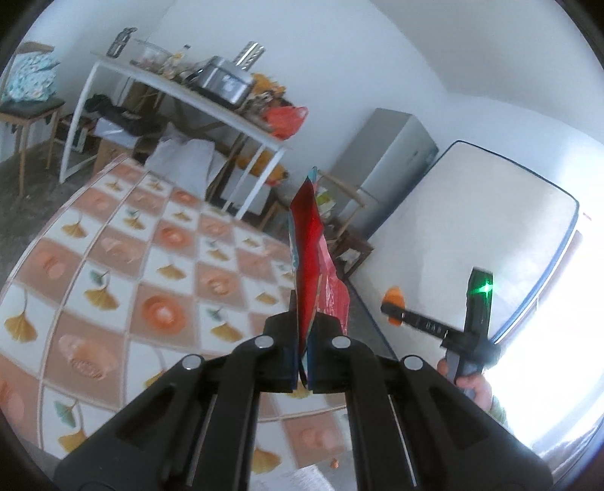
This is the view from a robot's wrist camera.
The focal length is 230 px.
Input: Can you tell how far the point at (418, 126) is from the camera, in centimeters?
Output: 182.1 cm.
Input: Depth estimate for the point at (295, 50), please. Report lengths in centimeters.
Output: 167.8 cm.
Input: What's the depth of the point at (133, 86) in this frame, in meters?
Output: 1.042 m.
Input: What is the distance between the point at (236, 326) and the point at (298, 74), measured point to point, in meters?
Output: 2.301 m.
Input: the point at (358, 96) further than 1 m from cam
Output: Yes.
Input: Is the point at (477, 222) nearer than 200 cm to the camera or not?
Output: Yes.
